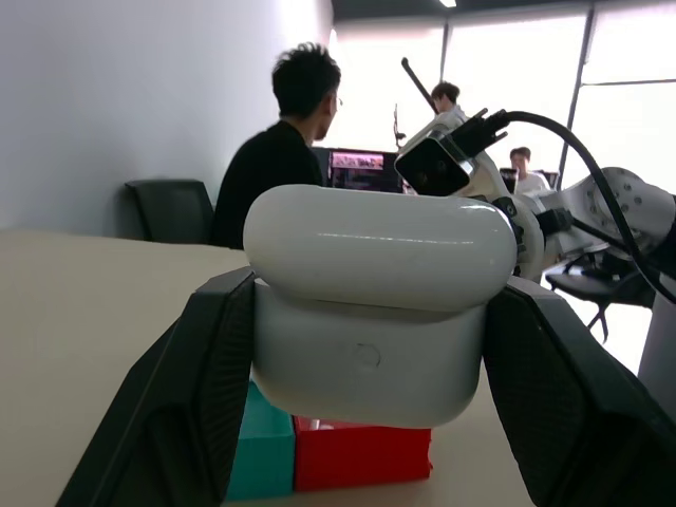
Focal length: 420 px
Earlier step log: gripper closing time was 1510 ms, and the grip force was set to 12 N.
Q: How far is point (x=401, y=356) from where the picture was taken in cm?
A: roughly 8.6 cm
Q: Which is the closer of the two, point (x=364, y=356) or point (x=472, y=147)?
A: point (x=364, y=356)
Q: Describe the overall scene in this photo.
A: A black gripper holds a glossy white rounded case above a pale tabletop, with teal and red boxes just behind it. In the background, people sit or stand in a bright office with large windows, and a white robot arm is on the right.
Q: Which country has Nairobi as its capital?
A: Kenya
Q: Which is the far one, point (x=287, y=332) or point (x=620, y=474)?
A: point (x=287, y=332)
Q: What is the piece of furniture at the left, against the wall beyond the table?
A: It is a dark chair.
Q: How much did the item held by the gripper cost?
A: Can't tell from the photo.
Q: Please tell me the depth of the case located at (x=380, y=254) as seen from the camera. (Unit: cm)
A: roughly 7.6 cm
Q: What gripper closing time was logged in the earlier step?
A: 1510 ms
